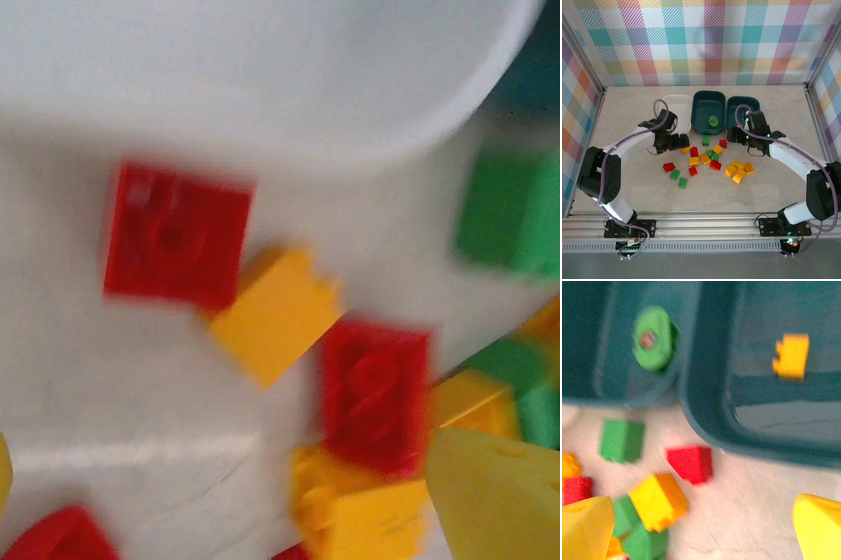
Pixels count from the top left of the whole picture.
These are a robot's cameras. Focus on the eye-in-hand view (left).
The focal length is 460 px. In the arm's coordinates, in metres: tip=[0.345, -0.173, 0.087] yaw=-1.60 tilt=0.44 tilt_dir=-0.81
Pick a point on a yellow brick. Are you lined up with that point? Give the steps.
Yellow brick: at (273, 313)
Where the gripper would land: (154, 358)
Error right in the image ≈ 0.036 m
Error up in the image ≈ 0.016 m
Image right, in the arm's axes = (cos(yaw), sin(yaw)) = (cos(-1.60), sin(-1.60)) = (-0.029, -1.000)
Image up, in the arm's axes = (-sin(yaw), cos(yaw)) = (1.000, -0.029)
Move = error right × image right + error up × image up = 0.036 × (-0.029, -1.000) + 0.016 × (1.000, -0.029) = (0.015, -0.036) m
Target = tip + move = (0.345, -0.173) + (0.015, -0.036) = (0.360, -0.209) m
Length of the move = √(0.015² + (-0.036)²) = 0.039 m
Lined up (within 0.02 m)? 0.039 ≥ 0.02, so no
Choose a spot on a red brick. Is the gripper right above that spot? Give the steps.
Red brick: at (177, 234)
Where the gripper would land: (154, 358)
Error right in the image ≈ -0.001 m
Error up in the image ≈ 0.044 m
Image right, in the arm's axes = (cos(yaw), sin(yaw)) = (cos(-1.60), sin(-1.60)) = (-0.029, -1.000)
Image up, in the arm's axes = (-sin(yaw), cos(yaw)) = (1.000, -0.029)
Move = error right × image right + error up × image up = -0.001 × (-0.029, -1.000) + 0.044 × (1.000, -0.029) = (0.044, 0.000) m
Target = tip + move = (0.345, -0.173) + (0.044, 0.000) = (0.389, -0.173) m
Length of the move = √(0.044² + 0.000²) = 0.044 m
Lined up (within 0.02 m)? 0.044 ≥ 0.02, so no
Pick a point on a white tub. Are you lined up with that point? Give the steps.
White tub: at (197, 70)
Where the gripper would land: (154, 358)
Error right in the image ≈ 0.014 m
Error up in the image ≈ 0.091 m
Image right, in the arm's axes = (cos(yaw), sin(yaw)) = (cos(-1.60), sin(-1.60)) = (-0.029, -1.000)
Image up, in the arm's axes = (-sin(yaw), cos(yaw)) = (1.000, -0.029)
Move = error right × image right + error up × image up = 0.014 × (-0.029, -1.000) + 0.091 × (1.000, -0.029) = (0.091, -0.017) m
Target = tip + move = (0.345, -0.173) + (0.091, -0.017) = (0.436, -0.190) m
Length of the move = √(0.091² + (-0.017)²) = 0.093 m
Lined up (within 0.02 m)? 0.093 ≥ 0.02, so no
